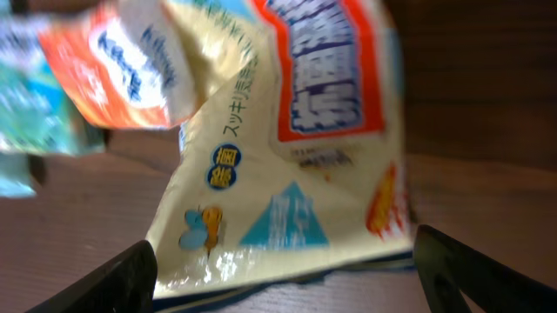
the small teal pack at x=45, y=129 forward offset from fingertips along the gripper's axis: 7.3 centimetres
the snack bag at x=283, y=205 forward offset from fingertips along the gripper's axis: 1.3 centimetres
lateral and vertical TCP move to the snack bag at x=283, y=205: right: 0.3 centimetres, up: 1.3 centimetres
sideways and up-down TCP shift to the small teal pack at x=45, y=129: left: 12.7 centimetres, up: 2.0 centimetres
